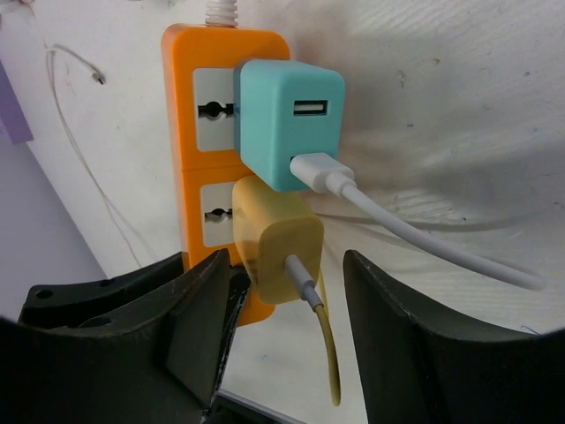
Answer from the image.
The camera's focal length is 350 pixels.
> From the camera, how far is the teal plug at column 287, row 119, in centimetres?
11.2 cm
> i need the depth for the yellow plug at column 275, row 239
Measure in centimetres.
13.3 cm
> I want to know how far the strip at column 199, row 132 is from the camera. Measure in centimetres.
14.3 cm
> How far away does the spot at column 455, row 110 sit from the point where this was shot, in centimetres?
13.7 cm
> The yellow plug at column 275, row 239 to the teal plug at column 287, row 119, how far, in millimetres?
45 mm
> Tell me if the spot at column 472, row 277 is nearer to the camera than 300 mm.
Yes
